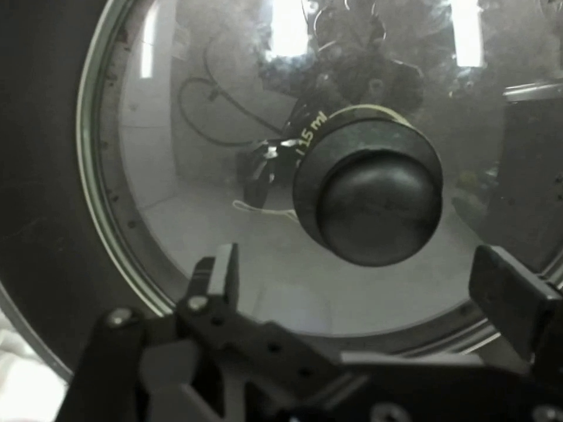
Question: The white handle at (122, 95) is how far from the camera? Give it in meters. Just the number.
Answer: no white handle in this image

Question: How far would I have to move to get from pixel (133, 225) to pixel (33, 94) in a straight line? Give it in meters. Just the number.
Answer: 0.075

Question: Point to the frying pan.
Answer: (26, 175)

